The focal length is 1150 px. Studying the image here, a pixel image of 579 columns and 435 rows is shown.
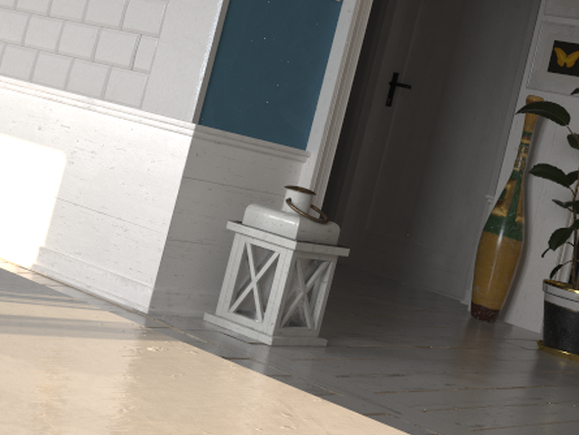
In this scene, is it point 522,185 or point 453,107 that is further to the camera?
point 453,107

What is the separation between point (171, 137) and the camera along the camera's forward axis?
3645 millimetres

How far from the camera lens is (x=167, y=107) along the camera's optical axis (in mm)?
3636

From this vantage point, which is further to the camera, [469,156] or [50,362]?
[469,156]

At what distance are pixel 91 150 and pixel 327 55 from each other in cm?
86

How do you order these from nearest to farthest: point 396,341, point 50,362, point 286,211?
point 50,362
point 286,211
point 396,341

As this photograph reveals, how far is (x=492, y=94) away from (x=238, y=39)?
3.02 meters

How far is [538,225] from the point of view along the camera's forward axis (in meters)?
5.71

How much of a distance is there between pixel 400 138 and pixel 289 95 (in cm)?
292

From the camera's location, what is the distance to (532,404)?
362 cm

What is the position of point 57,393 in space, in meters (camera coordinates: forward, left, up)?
(0.38, 0.07, -0.05)

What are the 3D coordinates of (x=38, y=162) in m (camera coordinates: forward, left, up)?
(4.02, 0.85, 0.19)

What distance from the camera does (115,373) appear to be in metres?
0.42

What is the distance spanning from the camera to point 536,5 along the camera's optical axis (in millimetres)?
6154

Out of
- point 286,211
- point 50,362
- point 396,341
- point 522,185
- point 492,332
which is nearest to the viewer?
point 50,362

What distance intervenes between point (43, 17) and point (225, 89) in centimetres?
83

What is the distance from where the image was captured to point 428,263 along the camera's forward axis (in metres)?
6.51

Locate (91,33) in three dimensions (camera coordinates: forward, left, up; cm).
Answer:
(390, 66, 62)

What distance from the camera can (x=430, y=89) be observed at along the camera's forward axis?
664 centimetres

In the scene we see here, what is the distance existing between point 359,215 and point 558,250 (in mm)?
1524

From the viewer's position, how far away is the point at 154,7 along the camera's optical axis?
372cm

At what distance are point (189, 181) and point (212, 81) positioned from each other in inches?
12.6

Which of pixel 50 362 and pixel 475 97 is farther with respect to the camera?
pixel 475 97
